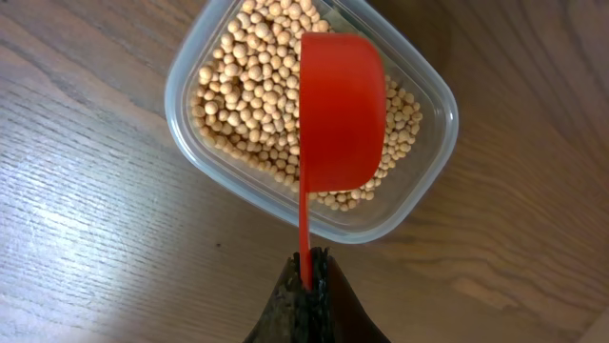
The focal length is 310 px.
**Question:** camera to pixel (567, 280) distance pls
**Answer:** 39.4 cm

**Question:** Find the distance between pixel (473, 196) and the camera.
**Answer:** 30.7 cm

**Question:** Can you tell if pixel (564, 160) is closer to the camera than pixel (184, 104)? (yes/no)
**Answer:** No

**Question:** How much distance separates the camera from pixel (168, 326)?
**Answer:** 26.9 cm

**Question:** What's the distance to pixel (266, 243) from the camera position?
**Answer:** 26.6 cm

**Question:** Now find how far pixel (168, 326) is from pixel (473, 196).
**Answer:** 31.1 cm

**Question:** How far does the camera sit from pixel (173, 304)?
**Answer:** 26.3 cm

